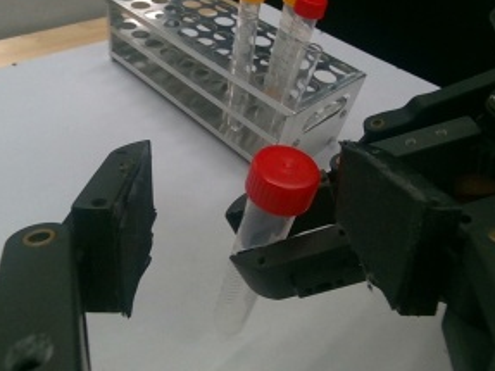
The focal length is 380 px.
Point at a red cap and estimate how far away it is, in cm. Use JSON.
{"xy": [283, 176], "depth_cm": 10.8}
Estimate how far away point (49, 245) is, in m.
0.069
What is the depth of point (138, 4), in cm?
36.9
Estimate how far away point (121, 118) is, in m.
0.350
